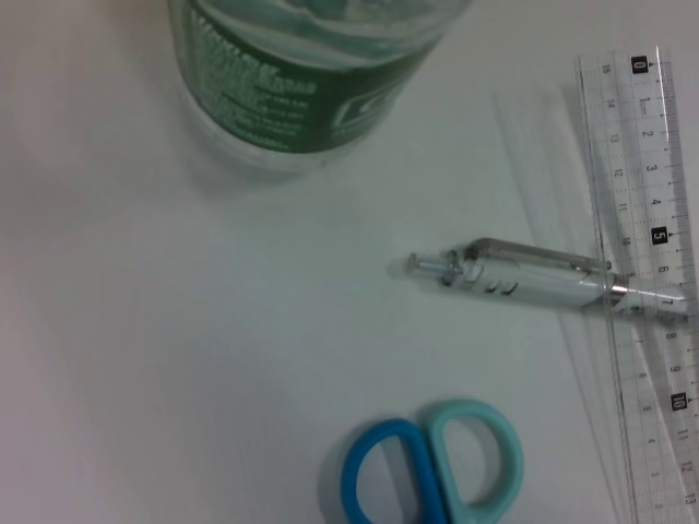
Estimate the true distance between the silver pen at (546, 280) and point (119, 326). Measure in centimeters. Leave out the unit.
=> 12.0
From where this photo was taken, how far away is the silver pen at (546, 280) in centimeters? Leave out the unit.
=> 19.4
Estimate, in the real 3D scene, the distance from point (422, 401) to point (659, 261). Measure in centimeters. Leave out the unit.
=> 8.3
Camera distance of point (573, 21) in centimeters? Leave out the unit.
=> 21.3
the depth at point (659, 261) in centimeters? Leave out the unit.
=> 20.2
